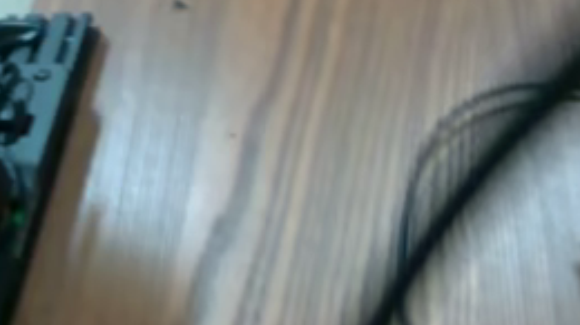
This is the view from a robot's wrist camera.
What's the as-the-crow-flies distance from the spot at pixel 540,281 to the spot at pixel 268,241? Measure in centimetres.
Approximately 13.4 cm.

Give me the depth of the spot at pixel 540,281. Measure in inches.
Approximately 13.6 in.

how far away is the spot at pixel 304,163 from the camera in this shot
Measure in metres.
Approximately 0.398 m.

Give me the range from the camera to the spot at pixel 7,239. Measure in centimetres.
Approximately 37.3 cm.

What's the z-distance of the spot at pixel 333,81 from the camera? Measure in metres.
Approximately 0.423 m.

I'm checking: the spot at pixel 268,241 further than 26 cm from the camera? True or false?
True.

